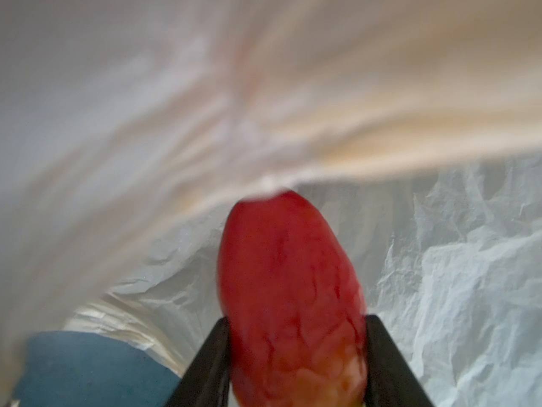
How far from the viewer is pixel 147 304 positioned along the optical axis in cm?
18.0

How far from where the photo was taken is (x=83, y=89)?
0.13 metres

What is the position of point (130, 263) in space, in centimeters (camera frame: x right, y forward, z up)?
(-7.6, 16.6, -3.0)

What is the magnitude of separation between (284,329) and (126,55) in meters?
0.12

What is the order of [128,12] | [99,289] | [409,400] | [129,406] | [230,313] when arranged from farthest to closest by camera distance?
[129,406] > [99,289] > [128,12] > [230,313] > [409,400]

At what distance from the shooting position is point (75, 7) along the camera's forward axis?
118mm

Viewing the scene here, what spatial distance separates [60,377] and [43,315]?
0.04 metres

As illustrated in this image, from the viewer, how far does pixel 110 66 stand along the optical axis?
0.412 feet

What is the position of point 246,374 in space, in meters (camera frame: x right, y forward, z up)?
(-0.006, 0.080, -0.042)

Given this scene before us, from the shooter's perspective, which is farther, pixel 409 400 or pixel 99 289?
pixel 99 289

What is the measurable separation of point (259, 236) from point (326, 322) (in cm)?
3.0

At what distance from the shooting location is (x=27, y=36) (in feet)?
0.38

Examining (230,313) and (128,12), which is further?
(128,12)

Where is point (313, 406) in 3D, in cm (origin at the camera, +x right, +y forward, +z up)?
(1.1, 7.4, -4.6)

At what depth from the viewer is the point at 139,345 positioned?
18.8cm

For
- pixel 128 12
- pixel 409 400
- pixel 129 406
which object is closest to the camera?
pixel 409 400

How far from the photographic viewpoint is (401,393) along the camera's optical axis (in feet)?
0.23

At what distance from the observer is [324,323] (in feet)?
0.26

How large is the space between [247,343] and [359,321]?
1.26 inches

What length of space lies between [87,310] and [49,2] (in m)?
0.14

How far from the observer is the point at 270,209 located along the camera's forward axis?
9.6cm
